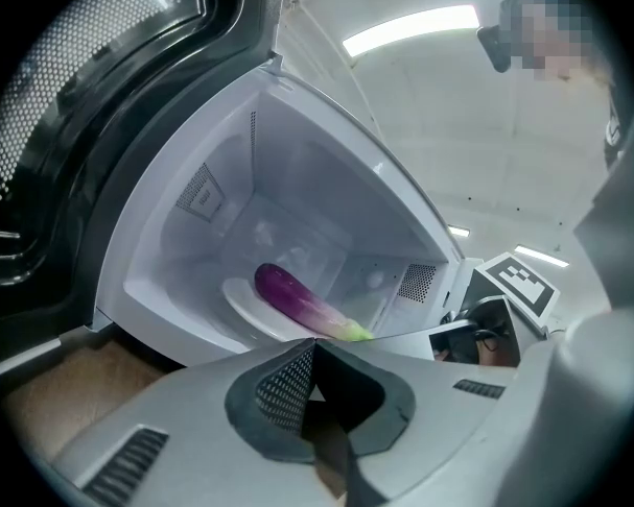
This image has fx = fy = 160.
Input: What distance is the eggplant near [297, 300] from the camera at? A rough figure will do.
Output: 173 mm
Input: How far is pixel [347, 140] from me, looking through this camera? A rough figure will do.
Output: 112 mm
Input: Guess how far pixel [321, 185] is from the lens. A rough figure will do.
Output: 194 mm
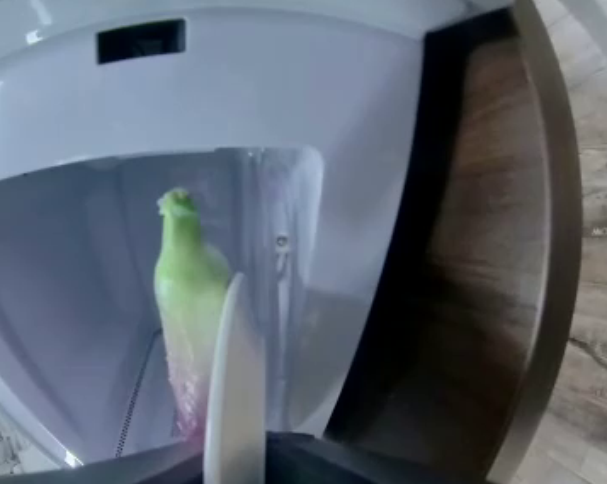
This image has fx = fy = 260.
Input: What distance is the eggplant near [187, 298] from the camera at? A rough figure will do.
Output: 91 mm
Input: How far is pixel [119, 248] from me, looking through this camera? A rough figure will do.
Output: 281 mm
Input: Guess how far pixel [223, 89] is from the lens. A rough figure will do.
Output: 65 mm
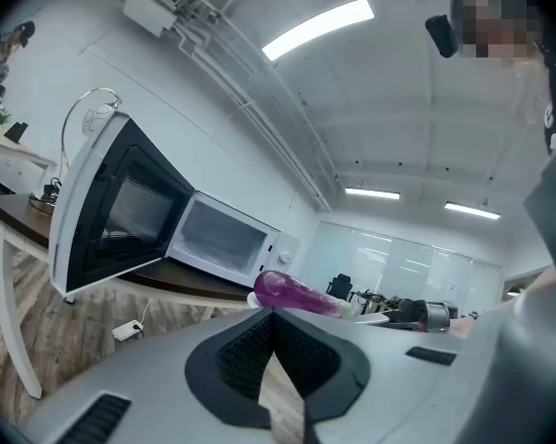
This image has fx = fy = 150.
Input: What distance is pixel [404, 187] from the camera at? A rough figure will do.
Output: 3178 mm
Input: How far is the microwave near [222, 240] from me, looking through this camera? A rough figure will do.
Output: 730 mm
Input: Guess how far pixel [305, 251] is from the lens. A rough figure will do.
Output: 4509 mm
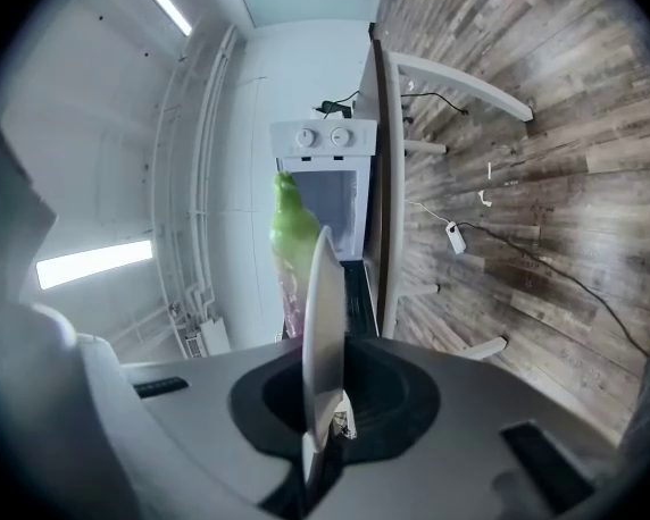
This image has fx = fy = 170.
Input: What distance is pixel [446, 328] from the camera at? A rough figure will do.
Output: 1150 mm
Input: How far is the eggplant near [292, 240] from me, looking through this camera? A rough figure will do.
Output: 98 mm
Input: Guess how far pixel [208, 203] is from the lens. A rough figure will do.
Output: 2503 mm
